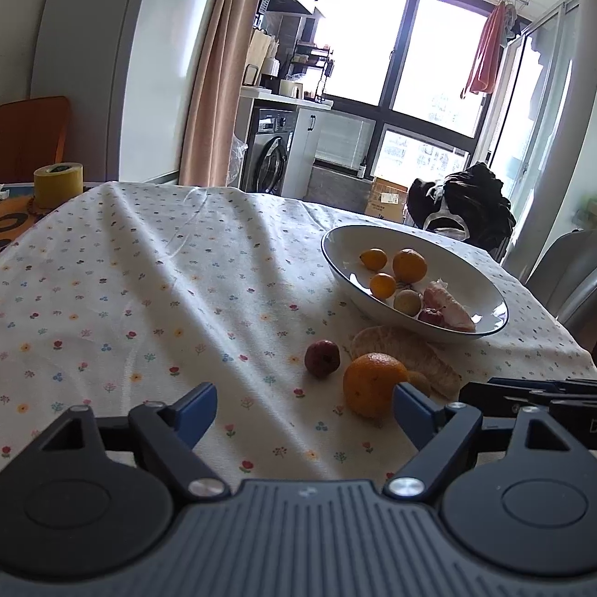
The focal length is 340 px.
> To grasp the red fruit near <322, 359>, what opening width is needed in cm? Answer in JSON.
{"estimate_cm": 2.7}
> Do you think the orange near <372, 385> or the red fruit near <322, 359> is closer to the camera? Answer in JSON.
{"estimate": "orange"}
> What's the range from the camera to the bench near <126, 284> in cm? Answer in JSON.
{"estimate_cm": 26.8}
